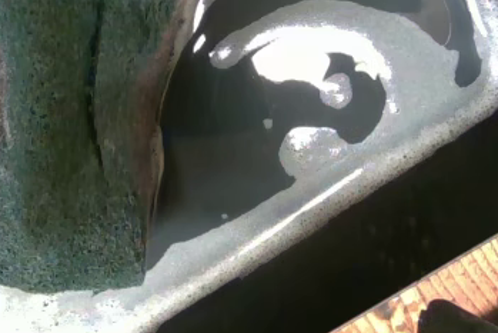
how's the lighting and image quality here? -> Strong glare with blown-out highlights, a bit soft
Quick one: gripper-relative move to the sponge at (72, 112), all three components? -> 28 mm to the left, then 34 mm up, then 30 mm forward
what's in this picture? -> A close-up of a dark green porous sponge-like block on a wet, foamy dark surface with a pale speckled rim, with a strip of light wood in the bottom right corner.
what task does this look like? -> Probably washing or wiping with a sponge
